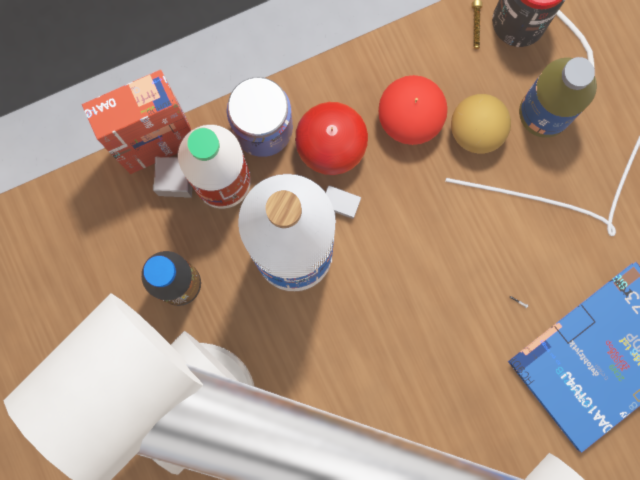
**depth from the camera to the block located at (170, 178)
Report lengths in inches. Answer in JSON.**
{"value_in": 43.6}

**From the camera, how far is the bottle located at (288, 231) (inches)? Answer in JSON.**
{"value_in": 33.5}

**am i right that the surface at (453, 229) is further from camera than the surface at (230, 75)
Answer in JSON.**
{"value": false}

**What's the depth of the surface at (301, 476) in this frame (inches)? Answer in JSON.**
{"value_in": 28.5}

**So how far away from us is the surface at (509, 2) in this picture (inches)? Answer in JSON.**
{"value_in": 42.3}

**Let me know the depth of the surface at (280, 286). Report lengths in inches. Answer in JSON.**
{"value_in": 43.1}

